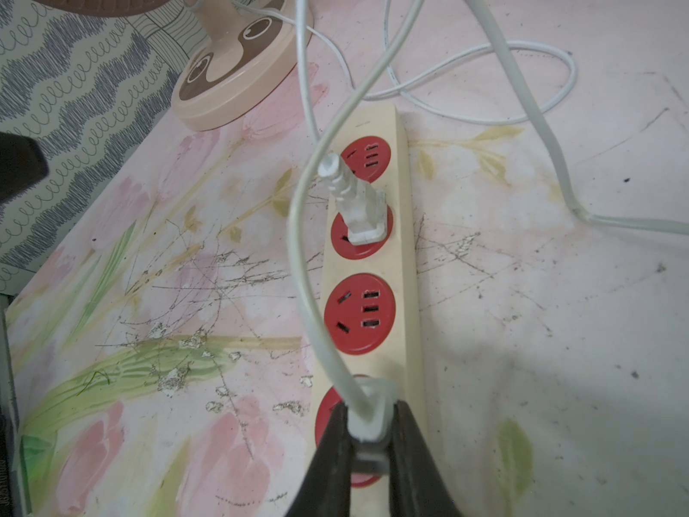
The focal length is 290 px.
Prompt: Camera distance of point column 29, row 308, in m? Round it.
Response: ~0.38 meters

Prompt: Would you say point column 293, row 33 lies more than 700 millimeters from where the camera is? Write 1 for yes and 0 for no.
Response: 0

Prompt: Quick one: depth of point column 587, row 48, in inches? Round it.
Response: ~7 inches

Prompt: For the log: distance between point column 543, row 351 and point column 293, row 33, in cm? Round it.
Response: ~37 centimeters

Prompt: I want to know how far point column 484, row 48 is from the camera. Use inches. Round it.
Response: ~8 inches

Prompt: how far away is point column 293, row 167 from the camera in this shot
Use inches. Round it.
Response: ~10 inches

